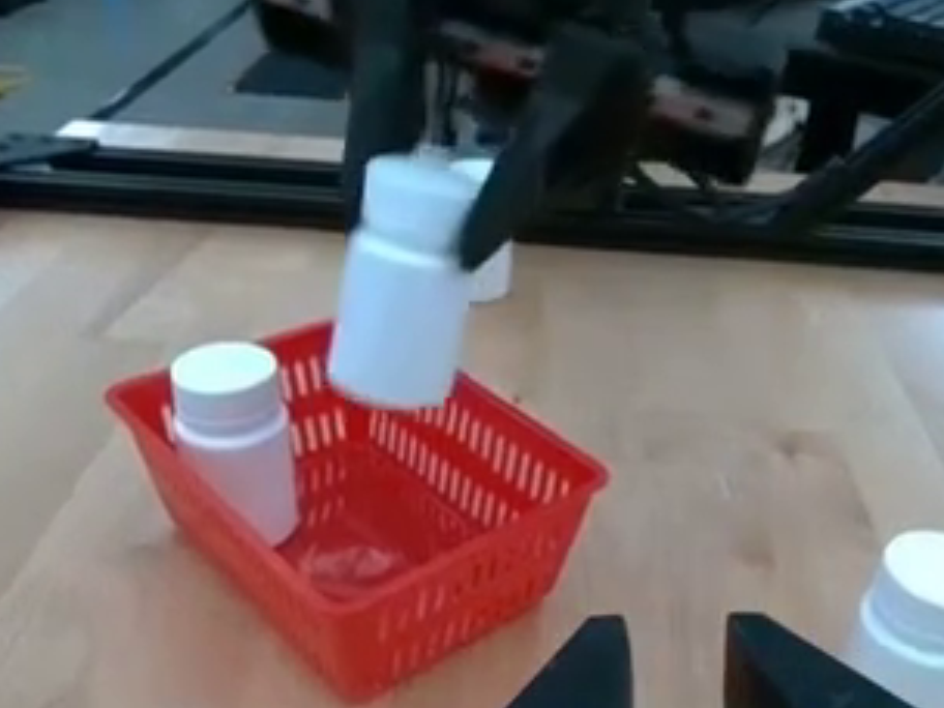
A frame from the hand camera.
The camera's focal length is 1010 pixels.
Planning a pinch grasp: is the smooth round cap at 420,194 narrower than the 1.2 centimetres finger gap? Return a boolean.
False
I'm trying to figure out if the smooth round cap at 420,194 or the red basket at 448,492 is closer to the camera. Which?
the smooth round cap
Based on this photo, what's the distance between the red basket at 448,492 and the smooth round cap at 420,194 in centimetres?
About 14.8 centimetres, straight-line.
